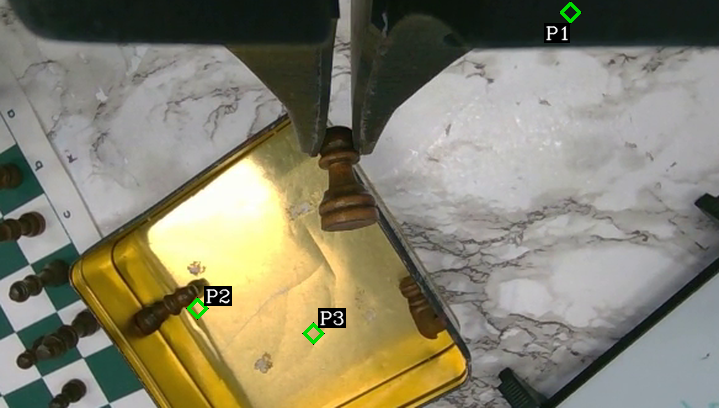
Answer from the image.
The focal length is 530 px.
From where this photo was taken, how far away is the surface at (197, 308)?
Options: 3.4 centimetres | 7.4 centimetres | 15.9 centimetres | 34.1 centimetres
34.1 centimetres
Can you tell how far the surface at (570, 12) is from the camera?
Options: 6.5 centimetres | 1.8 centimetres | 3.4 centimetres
3.4 centimetres
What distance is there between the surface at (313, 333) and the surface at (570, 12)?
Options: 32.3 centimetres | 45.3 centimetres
32.3 centimetres
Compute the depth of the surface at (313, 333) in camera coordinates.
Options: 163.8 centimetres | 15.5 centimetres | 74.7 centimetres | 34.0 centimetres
34.0 centimetres
